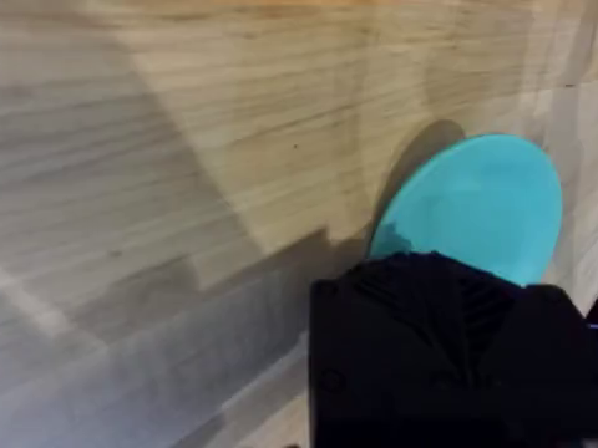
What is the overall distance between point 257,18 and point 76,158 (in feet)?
0.200

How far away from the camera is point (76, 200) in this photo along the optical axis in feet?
0.330

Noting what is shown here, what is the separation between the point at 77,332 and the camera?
0.358ft

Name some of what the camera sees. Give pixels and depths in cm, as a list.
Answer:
- teal plate (475,208): 21.0 cm

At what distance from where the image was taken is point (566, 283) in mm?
595

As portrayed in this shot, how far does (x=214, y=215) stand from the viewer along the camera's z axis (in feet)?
0.430

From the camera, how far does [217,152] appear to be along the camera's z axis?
4.93 inches

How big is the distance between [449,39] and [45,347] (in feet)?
0.634

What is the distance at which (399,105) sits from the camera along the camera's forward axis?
186 mm

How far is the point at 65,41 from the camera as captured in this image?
0.091m

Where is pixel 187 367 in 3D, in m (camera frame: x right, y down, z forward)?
(-0.034, 0.044, 0.139)

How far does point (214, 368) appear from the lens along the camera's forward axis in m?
0.148

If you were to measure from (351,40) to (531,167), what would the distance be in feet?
0.353

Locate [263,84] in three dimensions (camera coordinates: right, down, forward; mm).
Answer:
(-10, -40, 131)

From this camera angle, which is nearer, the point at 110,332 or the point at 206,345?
the point at 110,332

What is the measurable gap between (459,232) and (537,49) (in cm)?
15.6

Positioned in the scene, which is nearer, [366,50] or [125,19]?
[125,19]

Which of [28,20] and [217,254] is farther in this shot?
[217,254]
